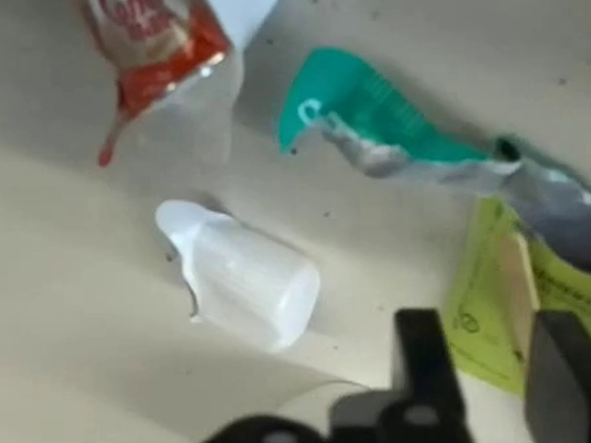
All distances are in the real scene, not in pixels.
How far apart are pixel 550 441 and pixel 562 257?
0.06 meters

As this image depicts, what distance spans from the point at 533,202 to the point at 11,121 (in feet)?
0.47

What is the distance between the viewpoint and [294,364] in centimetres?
28.7

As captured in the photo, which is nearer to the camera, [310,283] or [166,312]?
[310,283]

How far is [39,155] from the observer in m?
0.27

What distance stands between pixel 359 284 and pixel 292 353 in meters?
0.05

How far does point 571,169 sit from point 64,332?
20.6 centimetres

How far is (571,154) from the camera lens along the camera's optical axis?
0.19 meters

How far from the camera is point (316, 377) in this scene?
28.5 cm

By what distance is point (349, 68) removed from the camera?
0.20 metres

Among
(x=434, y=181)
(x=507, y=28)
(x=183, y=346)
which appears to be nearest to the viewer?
(x=507, y=28)

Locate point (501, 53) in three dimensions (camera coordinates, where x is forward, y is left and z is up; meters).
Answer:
(0.181, -0.038, 0.031)

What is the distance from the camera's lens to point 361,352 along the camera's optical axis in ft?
0.87

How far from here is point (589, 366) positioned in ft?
0.47

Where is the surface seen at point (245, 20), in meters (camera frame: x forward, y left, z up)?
(0.174, 0.009, 0.035)

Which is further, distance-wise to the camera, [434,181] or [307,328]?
[307,328]

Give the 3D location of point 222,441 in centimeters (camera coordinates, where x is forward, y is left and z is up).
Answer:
(11.9, 0.9, -2.7)

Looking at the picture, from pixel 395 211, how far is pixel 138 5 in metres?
0.08

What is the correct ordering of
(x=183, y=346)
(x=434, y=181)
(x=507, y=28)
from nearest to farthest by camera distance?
(x=507, y=28)
(x=434, y=181)
(x=183, y=346)

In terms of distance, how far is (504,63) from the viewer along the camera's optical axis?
0.596 feet

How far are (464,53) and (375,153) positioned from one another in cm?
2.7

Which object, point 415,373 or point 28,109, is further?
point 28,109

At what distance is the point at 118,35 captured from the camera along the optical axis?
179 mm
